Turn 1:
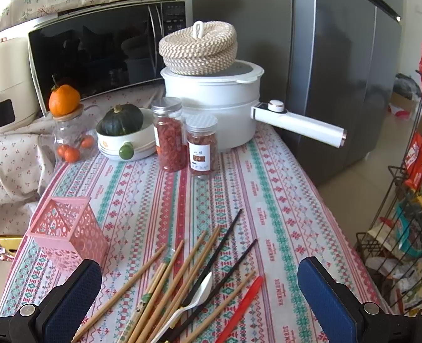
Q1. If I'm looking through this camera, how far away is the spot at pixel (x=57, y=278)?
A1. Looks like 27.6 centimetres.

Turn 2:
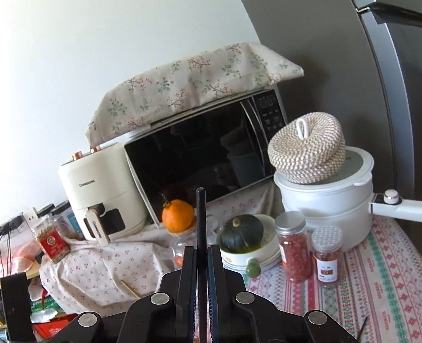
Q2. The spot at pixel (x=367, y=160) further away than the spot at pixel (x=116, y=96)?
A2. No.

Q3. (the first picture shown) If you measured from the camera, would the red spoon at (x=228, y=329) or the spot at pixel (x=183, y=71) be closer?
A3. The red spoon at (x=228, y=329).

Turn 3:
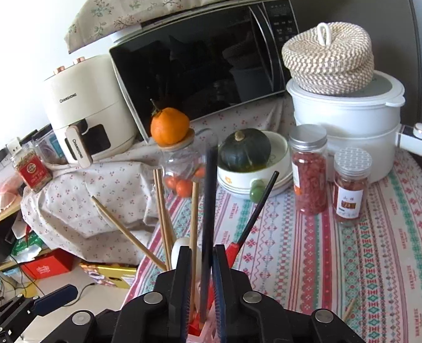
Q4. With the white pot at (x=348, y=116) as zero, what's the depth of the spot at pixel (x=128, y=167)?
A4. by 27.9 centimetres

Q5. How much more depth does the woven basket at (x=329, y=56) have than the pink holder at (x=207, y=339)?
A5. The woven basket at (x=329, y=56) sits 8.8 centimetres further back.

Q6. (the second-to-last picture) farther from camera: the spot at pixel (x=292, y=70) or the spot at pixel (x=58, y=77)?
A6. That's the spot at pixel (x=58, y=77).

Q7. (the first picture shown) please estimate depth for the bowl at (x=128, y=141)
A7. Roughly 47.5 centimetres from the viewpoint.

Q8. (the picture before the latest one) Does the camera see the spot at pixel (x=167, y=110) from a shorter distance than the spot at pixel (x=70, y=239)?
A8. Yes.

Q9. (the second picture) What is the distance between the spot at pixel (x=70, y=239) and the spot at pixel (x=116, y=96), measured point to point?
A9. Around 53.5 centimetres, point to point.

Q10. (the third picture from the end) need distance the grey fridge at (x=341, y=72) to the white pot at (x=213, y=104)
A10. Best guess: 46.5 centimetres.

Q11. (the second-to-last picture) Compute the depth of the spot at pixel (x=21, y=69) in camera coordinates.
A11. The depth is 71.8 centimetres.

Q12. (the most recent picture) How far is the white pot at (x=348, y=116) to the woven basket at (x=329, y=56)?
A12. Straight line: 9.7 centimetres.

